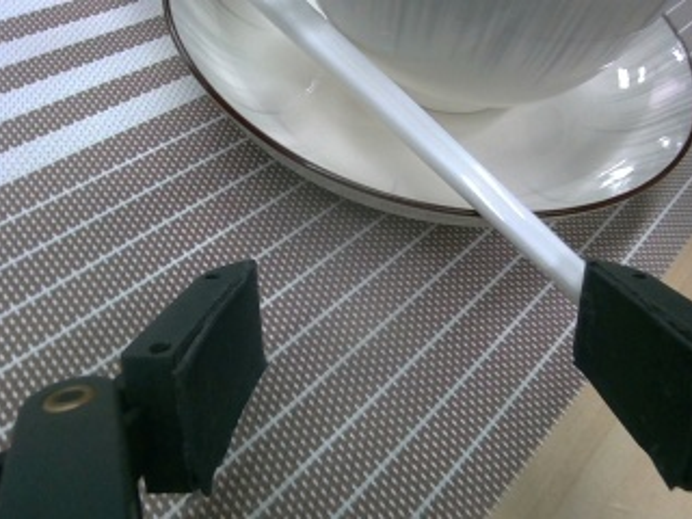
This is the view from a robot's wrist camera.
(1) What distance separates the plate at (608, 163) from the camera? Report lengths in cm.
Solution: 14.8
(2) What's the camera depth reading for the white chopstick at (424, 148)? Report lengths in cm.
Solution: 9.7
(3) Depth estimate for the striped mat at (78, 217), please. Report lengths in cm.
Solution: 13.6
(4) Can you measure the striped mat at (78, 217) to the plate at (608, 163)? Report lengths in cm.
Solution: 16.2
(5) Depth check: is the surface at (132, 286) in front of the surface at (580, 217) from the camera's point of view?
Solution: yes
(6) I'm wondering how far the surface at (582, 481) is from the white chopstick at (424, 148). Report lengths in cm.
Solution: 9.2
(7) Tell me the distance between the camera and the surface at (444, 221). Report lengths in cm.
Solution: 12.3
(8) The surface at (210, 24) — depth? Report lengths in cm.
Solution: 15.5
